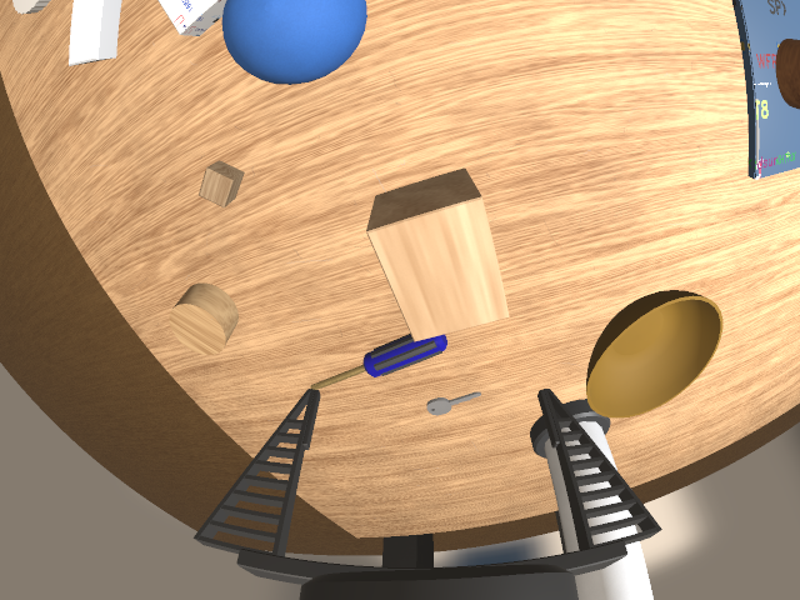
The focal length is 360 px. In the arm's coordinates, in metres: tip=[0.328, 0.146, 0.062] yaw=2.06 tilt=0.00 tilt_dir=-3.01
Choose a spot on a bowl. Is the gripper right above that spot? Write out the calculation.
Bowl: pixel (651, 353)
Going straight down, the gripper lands at: (426, 313)
Offset right in the image ≈ 0.221 m
Offset up in the image ≈ -0.086 m
Image right, in the arm's axes = (cos(yaw), sin(yaw)) = (cos(2.06), sin(2.06)) = (-0.470, 0.883)
Image up, in the arm's axes = (-sin(yaw), cos(yaw)) = (-0.883, -0.470)
Move = offset right * image right + offset up * image up = 0.221 * (-0.470, 0.883) + (-0.086) * (-0.883, -0.470) = (-0.028, 0.236) m
Goal = tip + move = (0.328, 0.146) + (-0.028, 0.236) = (0.300, 0.382) m
Distance to move = sqrt((-0.028)^2 + 0.236^2) = 0.238 m
Lined up (within 0.02 m)? 0.238 >= 0.02, so no
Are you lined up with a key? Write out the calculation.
Key: pixel (446, 404)
Going straight down, the gripper lands at: (426, 313)
Offset right in the image ≈ 0.026 m
Offset up in the image ≈ -0.145 m
Image right, in the arm's axes = (cos(yaw), sin(yaw)) = (cos(2.06), sin(2.06)) = (-0.470, 0.883)
Image up, in the arm's axes = (-sin(yaw), cos(yaw)) = (-0.883, -0.470)
Move = offset right * image right + offset up * image up = 0.026 * (-0.470, 0.883) + (-0.145) * (-0.883, -0.470) = (0.116, 0.091) m
Goal = tip + move = (0.328, 0.146) + (0.116, 0.091) = (0.444, 0.237) m
Distance to move = sqrt(0.116^2 + 0.091^2) = 0.147 m
Lined up (within 0.02 m)? 0.147 >= 0.02, so no
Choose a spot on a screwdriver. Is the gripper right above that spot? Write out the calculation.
Screwdriver: pixel (393, 358)
Going straight down, the gripper lands at: (426, 313)
Offset right in the image ≈ -0.021 m
Offset up in the image ≈ -0.068 m
Image right, in the arm's axes = (cos(yaw), sin(yaw)) = (cos(2.06), sin(2.06)) = (-0.470, 0.883)
Image up, in the arm's axes = (-sin(yaw), cos(yaw)) = (-0.883, -0.470)
Move = offset right * image right + offset up * image up = -0.021 * (-0.470, 0.883) + (-0.068) * (-0.883, -0.470) = (0.070, 0.013) m
Goal = tip + move = (0.328, 0.146) + (0.070, 0.013) = (0.398, 0.159) m
Distance to move = sqrt(0.070^2 + 0.013^2) = 0.071 m
Lined up (within 0.02 m)? 0.071 >= 0.02, so no
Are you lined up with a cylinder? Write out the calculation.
Cylinder: pixel (204, 319)
Going straight down, the gripper lands at: (426, 313)
Offset right in the image ≈ -0.158 m
Offset up in the image ≈ -0.029 m
Image right, in the arm's axes = (cos(yaw), sin(yaw)) = (cos(2.06), sin(2.06)) = (-0.470, 0.883)
Image up, in the arm's axes = (-sin(yaw), cos(yaw)) = (-0.883, -0.470)
Move = offset right * image right + offset up * image up = -0.158 * (-0.470, 0.883) + (-0.029) * (-0.883, -0.470) = (0.100, -0.126) m
Goal = tip + move = (0.328, 0.146) + (0.100, -0.126) = (0.428, 0.020) m
Distance to move = sqrt(0.100^2 + (-0.126)^2) = 0.161 m
Lined up (within 0.02 m)? 0.161 >= 0.02, so no
